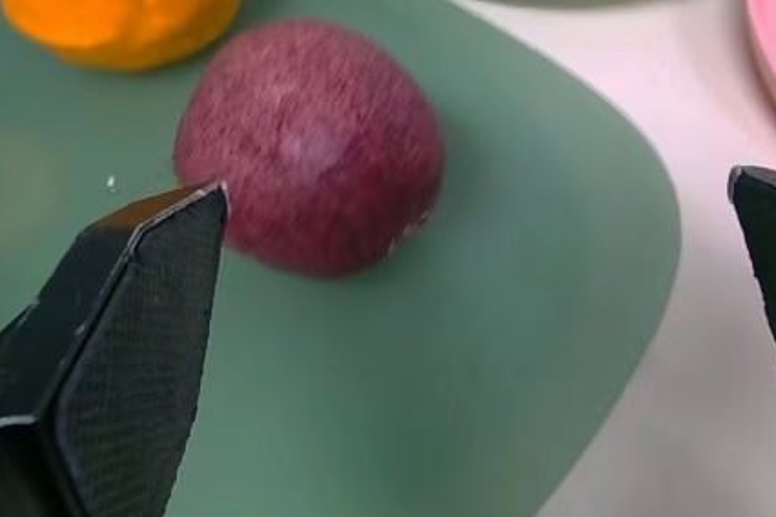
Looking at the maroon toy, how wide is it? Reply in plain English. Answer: The real width of the maroon toy is roughly 6.0 cm.
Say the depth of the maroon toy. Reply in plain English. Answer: The maroon toy is at a depth of 14.9 cm.
